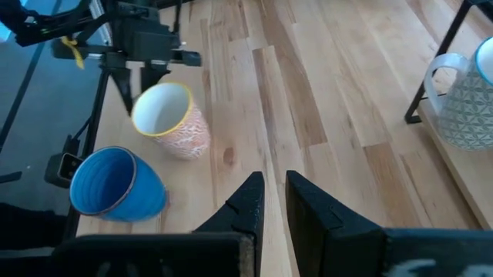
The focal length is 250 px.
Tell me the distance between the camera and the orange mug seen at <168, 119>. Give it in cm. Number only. 36.6
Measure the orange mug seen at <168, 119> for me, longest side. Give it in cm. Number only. 11.8
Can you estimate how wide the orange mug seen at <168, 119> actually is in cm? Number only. 7.8
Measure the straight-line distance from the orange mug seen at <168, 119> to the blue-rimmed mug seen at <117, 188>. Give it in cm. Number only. 12.1
